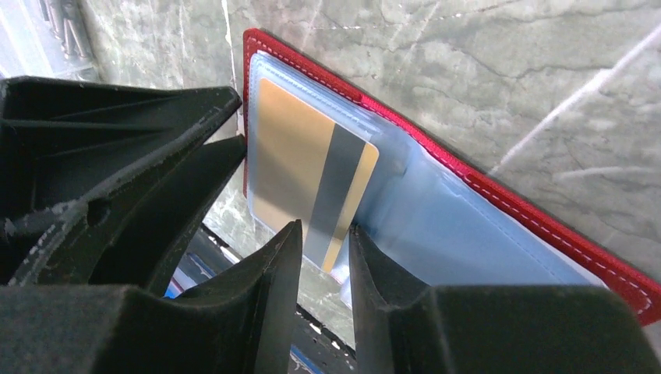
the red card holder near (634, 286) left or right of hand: right
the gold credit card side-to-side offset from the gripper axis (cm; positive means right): -0.3
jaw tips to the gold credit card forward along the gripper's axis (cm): 1.4
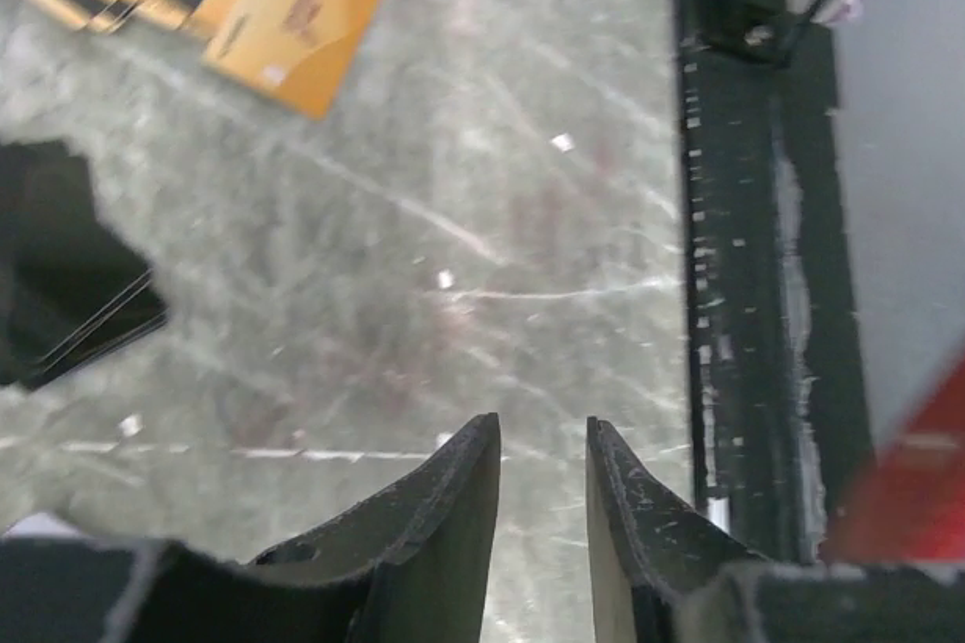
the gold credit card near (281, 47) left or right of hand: left
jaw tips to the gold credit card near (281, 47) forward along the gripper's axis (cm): 22.7
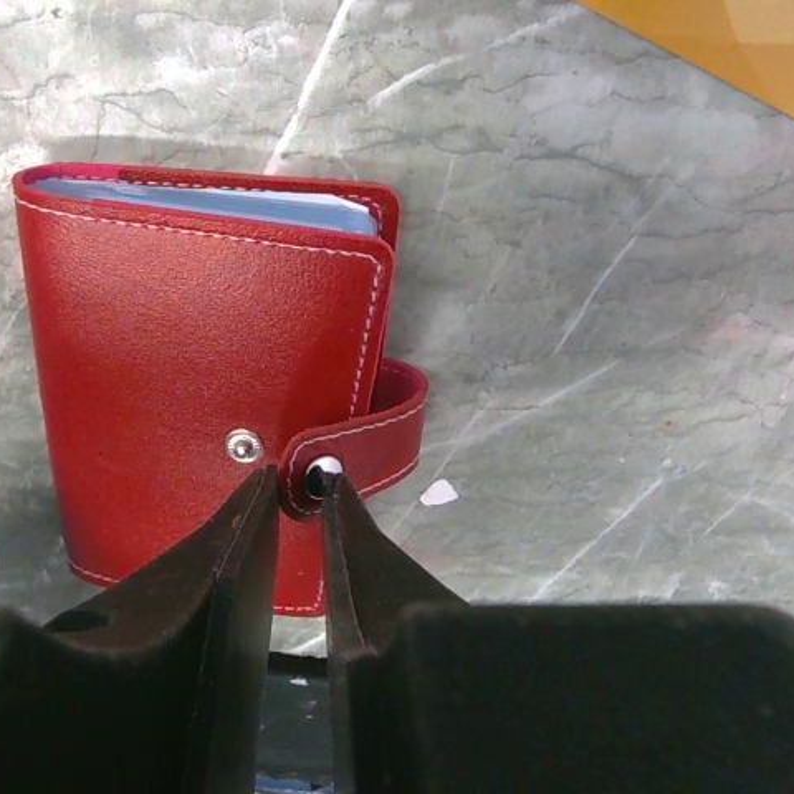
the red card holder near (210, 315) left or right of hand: left
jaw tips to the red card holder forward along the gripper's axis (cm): 2.2
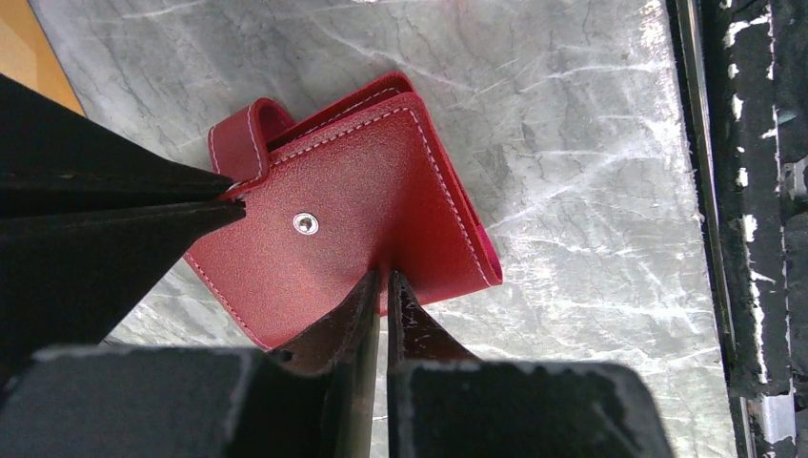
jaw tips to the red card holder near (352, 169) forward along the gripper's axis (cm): 1.2
